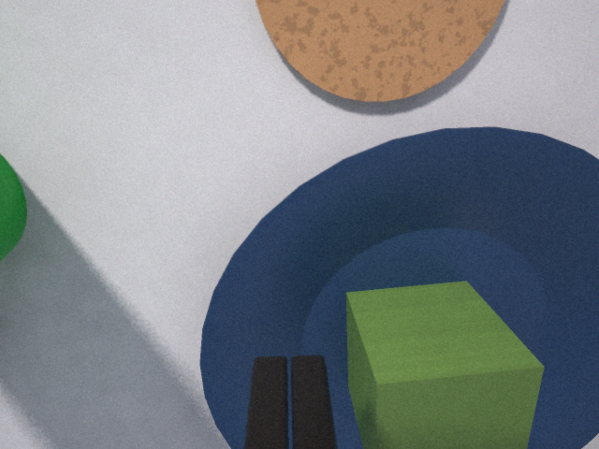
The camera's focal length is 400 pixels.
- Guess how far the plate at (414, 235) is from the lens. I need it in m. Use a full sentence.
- The plate at (414, 235) lies at roughly 0.170 m from the camera.
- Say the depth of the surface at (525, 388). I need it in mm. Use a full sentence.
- The depth of the surface at (525, 388) is 133 mm.
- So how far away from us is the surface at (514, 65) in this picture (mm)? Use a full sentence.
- The distance between the lens and the surface at (514, 65) is 150 mm.
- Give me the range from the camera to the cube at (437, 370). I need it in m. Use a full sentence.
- From the lens, the cube at (437, 370) is about 0.131 m away.
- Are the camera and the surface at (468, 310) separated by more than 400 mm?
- no
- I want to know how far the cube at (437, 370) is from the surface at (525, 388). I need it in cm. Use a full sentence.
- The real-world distance between the cube at (437, 370) and the surface at (525, 388) is approximately 3.1 cm.
